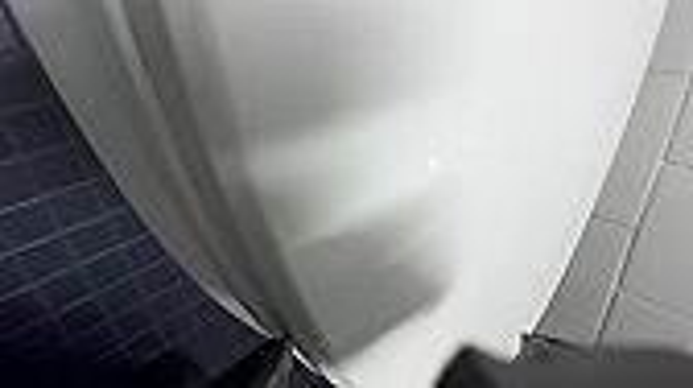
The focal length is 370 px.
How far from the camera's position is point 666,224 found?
375mm

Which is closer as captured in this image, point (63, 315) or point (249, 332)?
point (63, 315)

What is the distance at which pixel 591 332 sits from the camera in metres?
0.472

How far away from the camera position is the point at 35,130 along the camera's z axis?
0.418m

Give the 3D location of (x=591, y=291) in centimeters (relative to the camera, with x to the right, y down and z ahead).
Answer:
(31.0, 10.7, 45.3)

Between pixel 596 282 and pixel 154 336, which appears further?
pixel 154 336

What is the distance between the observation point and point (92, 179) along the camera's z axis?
1.544 feet

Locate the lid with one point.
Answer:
[414,154]

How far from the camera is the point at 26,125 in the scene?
412 mm

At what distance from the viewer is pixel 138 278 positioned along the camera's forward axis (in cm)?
54.8

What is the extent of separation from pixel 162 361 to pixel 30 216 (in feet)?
1.034

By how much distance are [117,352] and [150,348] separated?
0.163 feet

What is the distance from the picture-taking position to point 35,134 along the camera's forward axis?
0.418m

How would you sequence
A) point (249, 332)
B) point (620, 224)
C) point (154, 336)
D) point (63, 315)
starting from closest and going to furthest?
point (620, 224)
point (63, 315)
point (154, 336)
point (249, 332)

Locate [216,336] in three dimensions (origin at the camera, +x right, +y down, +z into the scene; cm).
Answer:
(-23.4, 24.6, 68.5)

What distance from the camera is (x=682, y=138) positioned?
1.172 ft

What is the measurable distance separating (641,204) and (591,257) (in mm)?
87

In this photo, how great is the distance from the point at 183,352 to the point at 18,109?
1.456 ft
